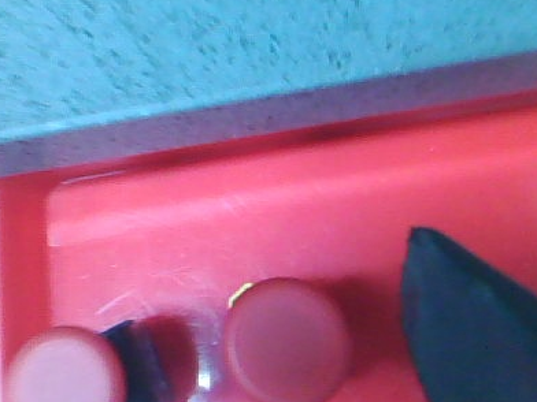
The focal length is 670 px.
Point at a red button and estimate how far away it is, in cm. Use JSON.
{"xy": [285, 332], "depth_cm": 19.2}
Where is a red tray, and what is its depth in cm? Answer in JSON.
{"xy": [151, 237], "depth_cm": 28.4}
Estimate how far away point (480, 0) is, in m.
0.192
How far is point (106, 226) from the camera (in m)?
0.288
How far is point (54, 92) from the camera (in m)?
0.208
